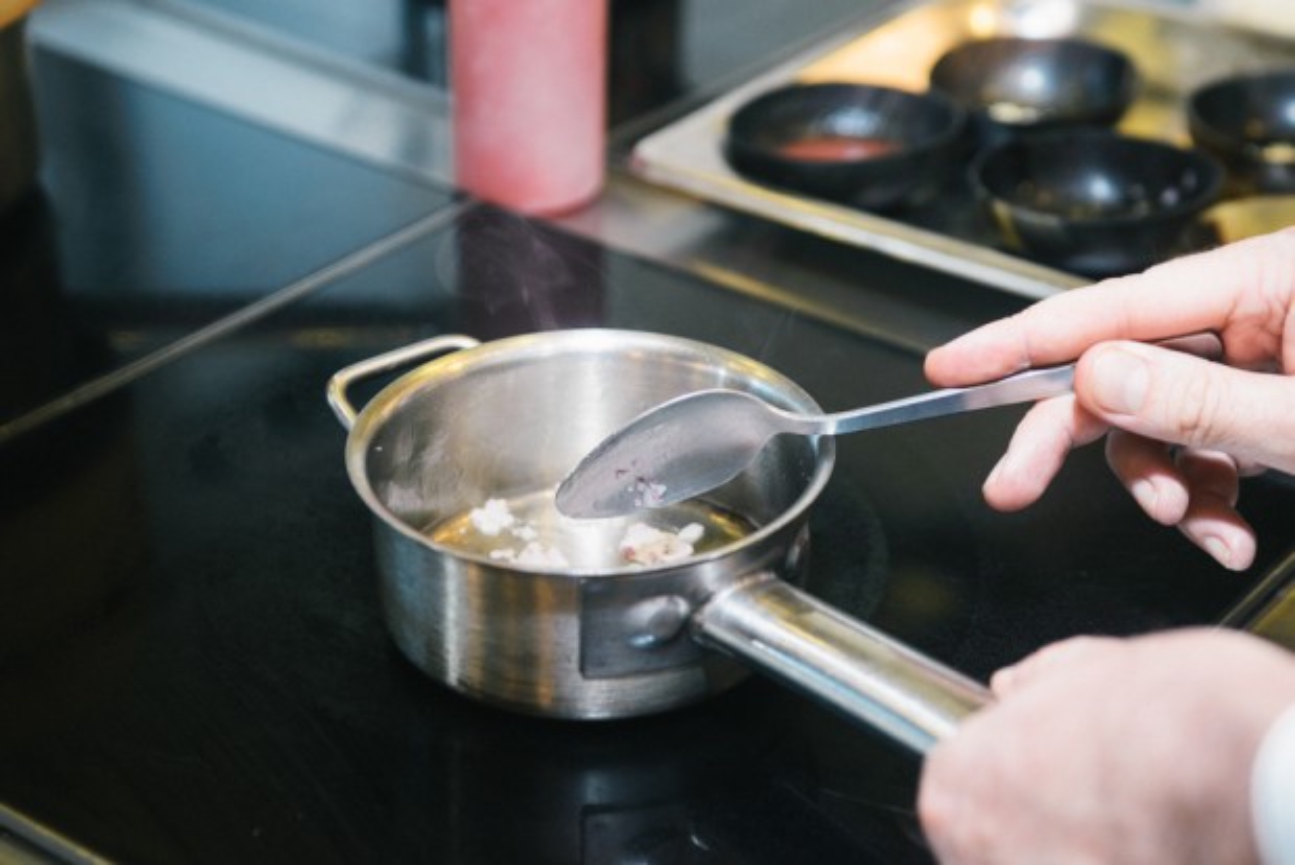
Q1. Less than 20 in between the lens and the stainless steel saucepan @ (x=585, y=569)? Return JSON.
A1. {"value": false}

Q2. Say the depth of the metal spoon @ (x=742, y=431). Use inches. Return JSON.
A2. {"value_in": 34.9}

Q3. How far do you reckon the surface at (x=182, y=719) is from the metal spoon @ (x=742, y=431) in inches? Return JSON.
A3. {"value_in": 7.5}

